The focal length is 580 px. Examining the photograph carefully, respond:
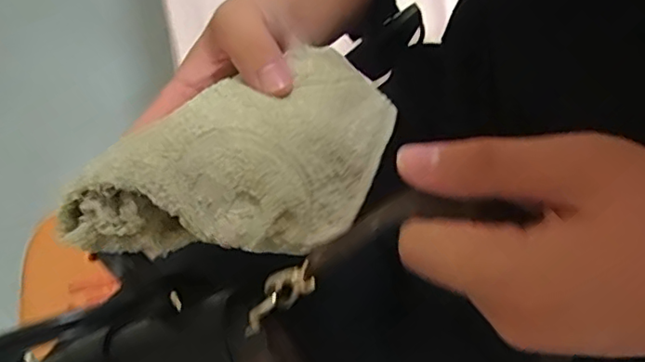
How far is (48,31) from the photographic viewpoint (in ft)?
5.919

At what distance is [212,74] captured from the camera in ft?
1.002

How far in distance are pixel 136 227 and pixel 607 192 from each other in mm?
177

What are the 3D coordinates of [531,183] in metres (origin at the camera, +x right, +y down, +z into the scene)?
(0.071, 0.001, 0.198)

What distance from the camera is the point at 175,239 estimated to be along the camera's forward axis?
10.03 inches

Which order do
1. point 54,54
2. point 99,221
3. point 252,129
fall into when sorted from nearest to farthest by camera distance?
point 99,221, point 252,129, point 54,54

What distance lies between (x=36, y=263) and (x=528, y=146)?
0.838m

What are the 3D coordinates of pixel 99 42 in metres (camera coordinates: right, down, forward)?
(-0.765, -0.478, 1.998)

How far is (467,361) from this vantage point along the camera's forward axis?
40.9 centimetres

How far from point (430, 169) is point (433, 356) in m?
0.242

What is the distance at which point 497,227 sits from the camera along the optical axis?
197 millimetres

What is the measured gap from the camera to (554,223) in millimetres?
192

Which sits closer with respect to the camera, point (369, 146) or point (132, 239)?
point (132, 239)

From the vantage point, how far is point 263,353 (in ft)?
0.991

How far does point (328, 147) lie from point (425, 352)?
20.9cm

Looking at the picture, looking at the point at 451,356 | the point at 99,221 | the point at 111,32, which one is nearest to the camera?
the point at 99,221

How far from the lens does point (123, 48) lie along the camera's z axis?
2.100 m

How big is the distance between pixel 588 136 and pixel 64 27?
1957 millimetres

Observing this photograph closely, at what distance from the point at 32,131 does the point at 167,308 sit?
1.140 m

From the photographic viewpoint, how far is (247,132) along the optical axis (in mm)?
256

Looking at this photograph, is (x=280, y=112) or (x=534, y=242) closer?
(x=534, y=242)

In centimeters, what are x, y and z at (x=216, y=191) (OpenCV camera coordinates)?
(-4.6, 0.5, 25.3)
